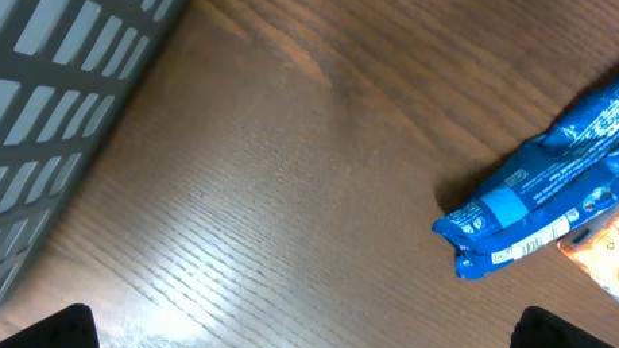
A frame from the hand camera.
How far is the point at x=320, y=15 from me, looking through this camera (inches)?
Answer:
The point at x=320, y=15 sits about 11 inches away.
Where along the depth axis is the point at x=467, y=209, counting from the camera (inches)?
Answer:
Close to 10 inches.
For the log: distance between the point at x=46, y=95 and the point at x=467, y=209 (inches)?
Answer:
Roughly 9 inches.
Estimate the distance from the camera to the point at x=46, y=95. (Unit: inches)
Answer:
The depth is 7 inches.
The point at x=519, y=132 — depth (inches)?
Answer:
Looks like 11 inches.
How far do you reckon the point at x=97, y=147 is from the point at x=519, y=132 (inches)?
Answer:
Approximately 11 inches.
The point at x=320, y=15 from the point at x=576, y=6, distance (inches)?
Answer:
6 inches or so.
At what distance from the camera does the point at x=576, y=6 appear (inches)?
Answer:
11 inches or so.
